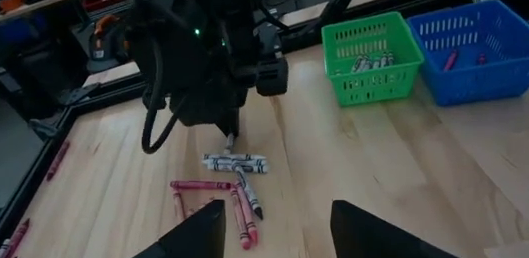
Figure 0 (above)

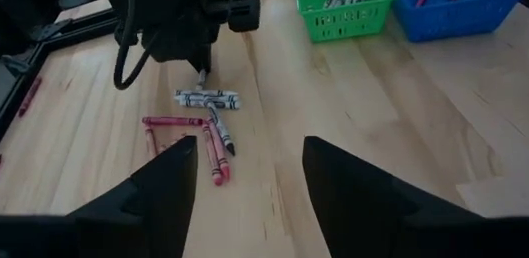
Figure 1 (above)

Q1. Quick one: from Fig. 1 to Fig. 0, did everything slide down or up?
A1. down

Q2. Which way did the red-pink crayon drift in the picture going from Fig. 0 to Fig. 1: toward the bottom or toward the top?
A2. toward the top

